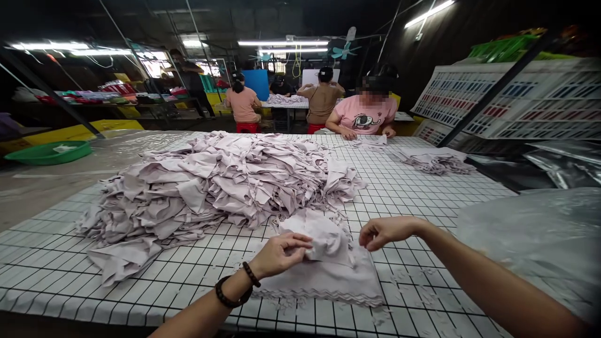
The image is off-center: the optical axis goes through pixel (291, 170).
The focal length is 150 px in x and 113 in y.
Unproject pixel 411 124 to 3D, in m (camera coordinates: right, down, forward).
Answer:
(1.222, -0.621, 1.499)

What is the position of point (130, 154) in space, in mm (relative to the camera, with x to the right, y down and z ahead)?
(-1026, -131, 939)

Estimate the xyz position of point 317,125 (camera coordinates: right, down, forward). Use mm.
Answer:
(366, -826, 2074)

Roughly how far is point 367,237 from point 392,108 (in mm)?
1217

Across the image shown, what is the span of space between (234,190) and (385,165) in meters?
0.79

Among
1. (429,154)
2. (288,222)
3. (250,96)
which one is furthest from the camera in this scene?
(250,96)

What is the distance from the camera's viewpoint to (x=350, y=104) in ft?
3.63

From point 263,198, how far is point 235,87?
2.22m

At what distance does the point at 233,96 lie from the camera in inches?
75.16

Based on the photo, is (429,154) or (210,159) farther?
(429,154)

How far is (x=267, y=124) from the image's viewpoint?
297.7 centimetres

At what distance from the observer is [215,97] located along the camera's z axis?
3573 mm

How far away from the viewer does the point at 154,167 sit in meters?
0.46

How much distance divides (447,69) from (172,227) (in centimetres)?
196.6

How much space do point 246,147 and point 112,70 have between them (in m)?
8.80

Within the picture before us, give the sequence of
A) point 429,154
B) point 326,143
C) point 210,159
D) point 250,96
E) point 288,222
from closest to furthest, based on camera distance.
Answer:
point 288,222, point 210,159, point 429,154, point 326,143, point 250,96

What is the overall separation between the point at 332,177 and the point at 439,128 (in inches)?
47.79

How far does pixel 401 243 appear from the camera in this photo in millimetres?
432

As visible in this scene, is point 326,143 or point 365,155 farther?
point 326,143

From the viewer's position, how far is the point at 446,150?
81.8 centimetres

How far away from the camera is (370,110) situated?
109.2cm

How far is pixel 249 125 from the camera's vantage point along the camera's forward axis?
7.350ft

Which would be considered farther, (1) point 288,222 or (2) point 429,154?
(2) point 429,154
